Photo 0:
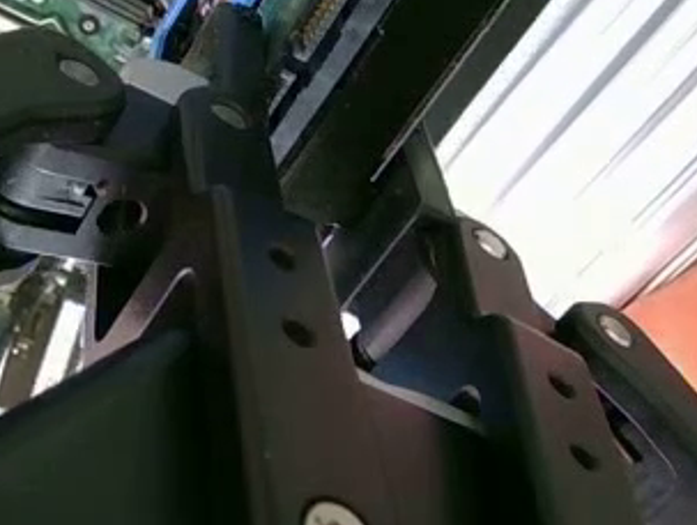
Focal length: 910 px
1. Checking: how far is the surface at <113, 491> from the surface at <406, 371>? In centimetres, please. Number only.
6.3
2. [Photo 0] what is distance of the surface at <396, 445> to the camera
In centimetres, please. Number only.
9.0
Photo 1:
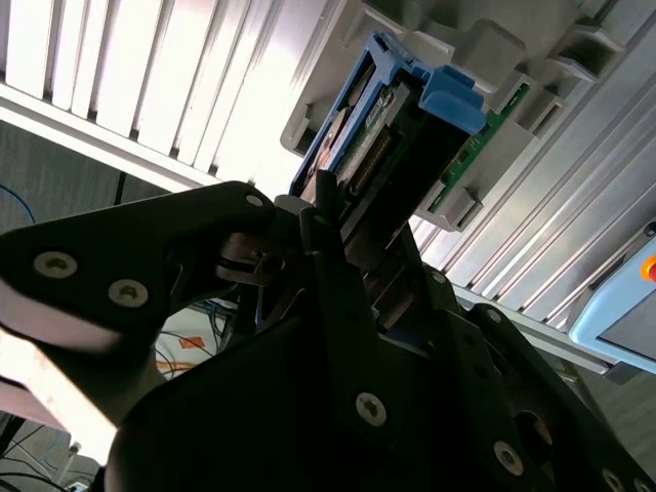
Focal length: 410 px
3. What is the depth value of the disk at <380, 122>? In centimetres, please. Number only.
13.8
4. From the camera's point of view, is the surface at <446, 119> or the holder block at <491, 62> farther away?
holder block at <491, 62>
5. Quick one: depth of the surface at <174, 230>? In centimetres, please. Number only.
9.0
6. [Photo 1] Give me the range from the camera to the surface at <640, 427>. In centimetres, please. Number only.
205.7
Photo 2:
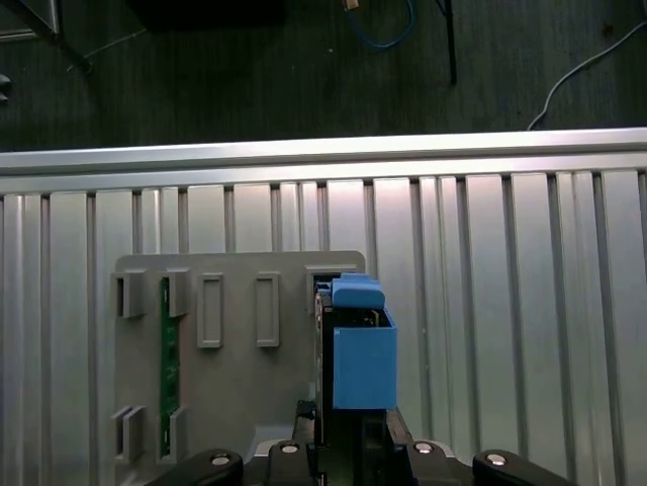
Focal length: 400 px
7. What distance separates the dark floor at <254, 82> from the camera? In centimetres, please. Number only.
118.6
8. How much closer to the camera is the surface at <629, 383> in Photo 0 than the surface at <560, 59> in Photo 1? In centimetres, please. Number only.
20.2
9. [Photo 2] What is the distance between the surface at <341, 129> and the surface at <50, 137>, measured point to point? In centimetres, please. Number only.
86.6
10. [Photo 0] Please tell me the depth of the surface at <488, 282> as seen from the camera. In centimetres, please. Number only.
12.2
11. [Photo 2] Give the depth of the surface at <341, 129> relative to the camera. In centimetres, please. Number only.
117.8
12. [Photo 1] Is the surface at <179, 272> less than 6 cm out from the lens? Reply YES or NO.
NO
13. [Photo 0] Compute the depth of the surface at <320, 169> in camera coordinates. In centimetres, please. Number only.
13.7
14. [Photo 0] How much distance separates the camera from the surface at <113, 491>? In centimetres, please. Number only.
7.0
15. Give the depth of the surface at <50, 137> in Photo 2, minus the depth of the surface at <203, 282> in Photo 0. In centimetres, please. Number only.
108.6
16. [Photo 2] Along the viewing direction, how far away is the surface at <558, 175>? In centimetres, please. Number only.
34.3
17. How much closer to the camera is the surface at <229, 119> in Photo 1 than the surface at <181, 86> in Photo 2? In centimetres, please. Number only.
80.7
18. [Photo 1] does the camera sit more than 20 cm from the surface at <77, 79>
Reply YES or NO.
YES
